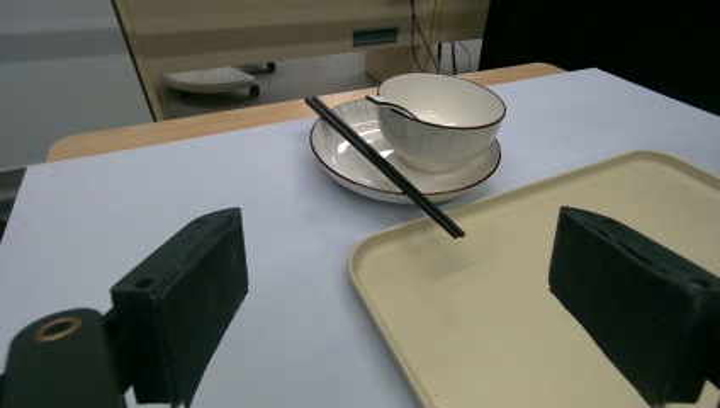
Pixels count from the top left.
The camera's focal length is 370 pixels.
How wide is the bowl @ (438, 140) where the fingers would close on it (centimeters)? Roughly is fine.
Roughly 10 cm.

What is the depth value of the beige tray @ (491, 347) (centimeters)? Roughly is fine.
Close to 22 cm.

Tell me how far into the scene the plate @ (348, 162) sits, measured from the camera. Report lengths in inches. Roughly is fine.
Maybe 14 in.

